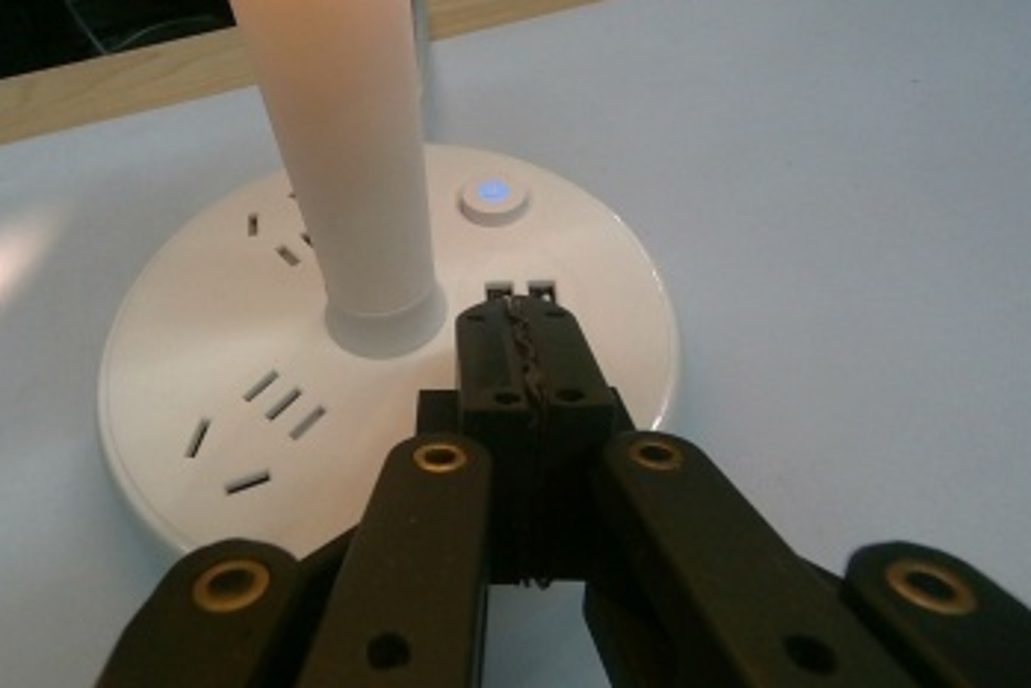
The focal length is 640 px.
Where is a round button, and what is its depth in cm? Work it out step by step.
Pixel: (488, 196)
Edges: (459, 200), (527, 200)
Apparent size = 527 - 459 = 68 px
Actual size: about 1.5 cm
Distance from the camera = focal length * actual size / apparent size = 640 * 1.5 / 68 = 14.1 cm
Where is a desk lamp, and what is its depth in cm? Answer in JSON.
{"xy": [282, 341], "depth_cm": 12.7}
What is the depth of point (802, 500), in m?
0.132
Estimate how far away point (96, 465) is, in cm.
14.7
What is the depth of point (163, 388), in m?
0.122
